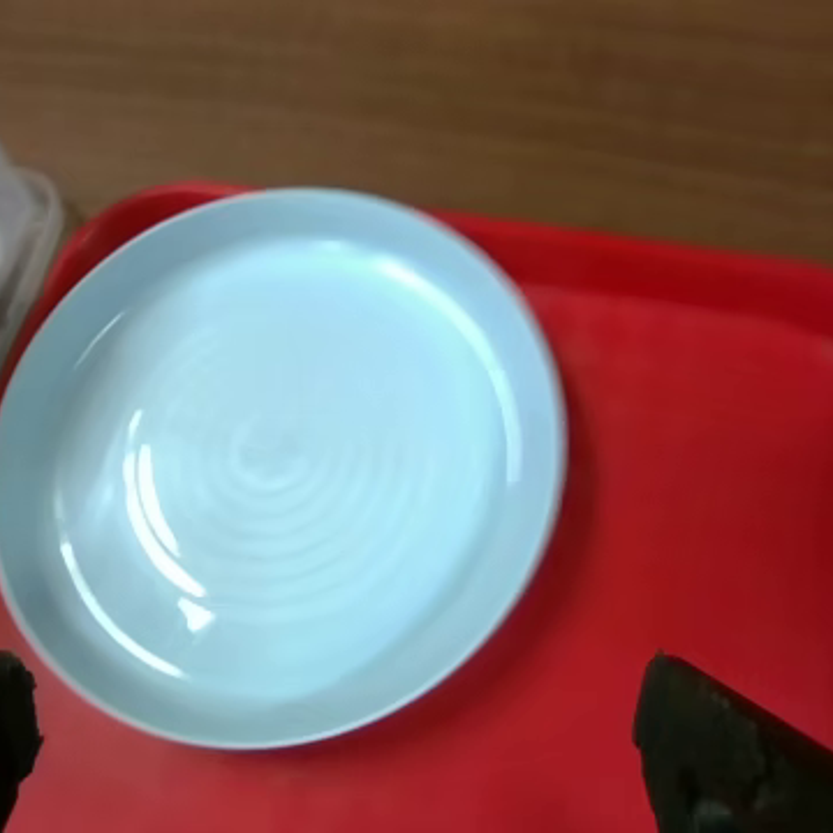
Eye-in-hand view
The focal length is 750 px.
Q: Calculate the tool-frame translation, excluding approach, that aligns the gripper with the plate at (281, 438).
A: Left 2 centimeters / down 4 centimeters.
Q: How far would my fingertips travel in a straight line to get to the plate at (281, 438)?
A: 16 centimeters.
